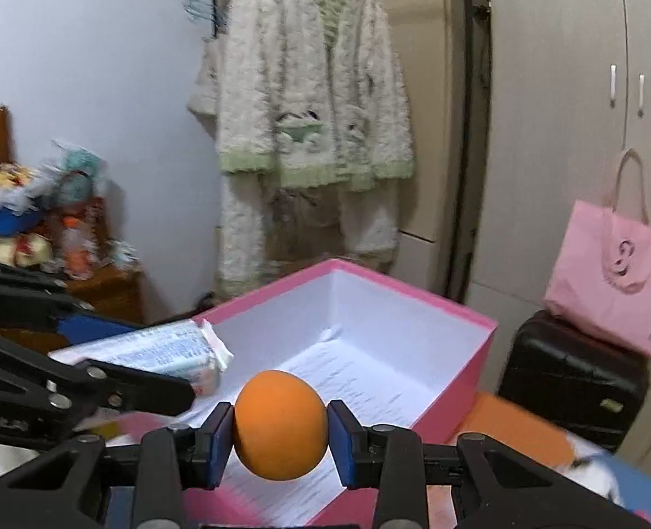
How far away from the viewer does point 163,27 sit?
4.003 ft

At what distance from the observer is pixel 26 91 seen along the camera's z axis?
0.975 m

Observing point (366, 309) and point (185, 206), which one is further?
point (185, 206)

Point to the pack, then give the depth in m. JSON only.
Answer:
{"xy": [163, 351], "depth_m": 0.179}

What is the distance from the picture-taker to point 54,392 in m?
0.110

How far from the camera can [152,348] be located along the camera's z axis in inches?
7.07

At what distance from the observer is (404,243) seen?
137.0cm

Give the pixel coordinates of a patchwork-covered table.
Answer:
(643, 494)

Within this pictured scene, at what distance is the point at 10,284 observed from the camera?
16.7 centimetres

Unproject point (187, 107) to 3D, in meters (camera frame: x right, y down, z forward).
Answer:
(-0.495, -0.604, 1.405)

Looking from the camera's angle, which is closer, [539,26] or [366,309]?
[366,309]

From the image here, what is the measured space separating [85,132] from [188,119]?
396 millimetres

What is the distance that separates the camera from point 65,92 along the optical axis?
107.4cm

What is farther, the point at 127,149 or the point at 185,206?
the point at 185,206

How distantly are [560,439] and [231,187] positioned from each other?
0.897 metres

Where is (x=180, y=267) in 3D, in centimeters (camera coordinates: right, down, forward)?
(-58.0, 0.3, 158.6)

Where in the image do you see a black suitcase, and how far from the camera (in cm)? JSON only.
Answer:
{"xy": [571, 373], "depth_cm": 75.1}

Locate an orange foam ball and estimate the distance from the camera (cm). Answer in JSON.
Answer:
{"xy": [279, 425], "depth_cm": 12.4}

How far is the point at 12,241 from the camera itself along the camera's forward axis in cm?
93.4

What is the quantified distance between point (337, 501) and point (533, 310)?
98.3 centimetres

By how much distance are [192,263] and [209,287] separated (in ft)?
0.472
